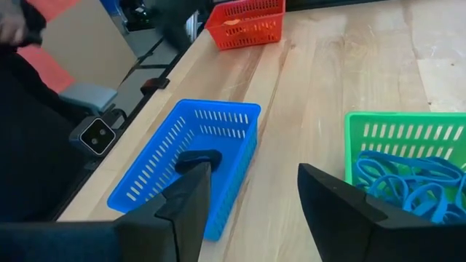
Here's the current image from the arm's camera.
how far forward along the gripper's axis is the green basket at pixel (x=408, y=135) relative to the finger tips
around 0.106 m

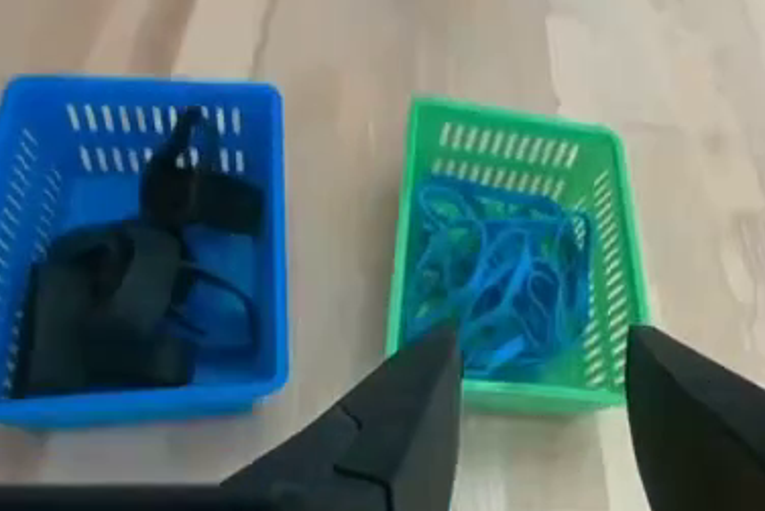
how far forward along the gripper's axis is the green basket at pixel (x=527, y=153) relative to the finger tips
around 0.252 m

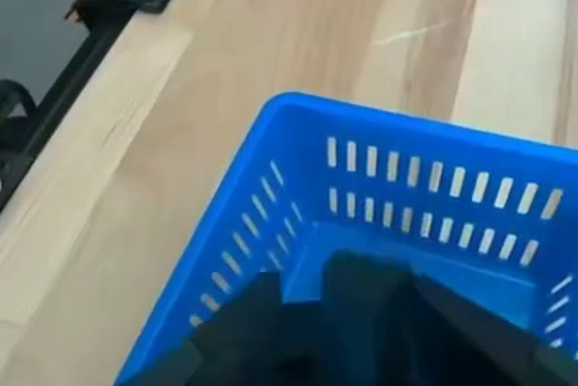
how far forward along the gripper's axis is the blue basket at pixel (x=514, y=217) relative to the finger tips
around 0.054 m

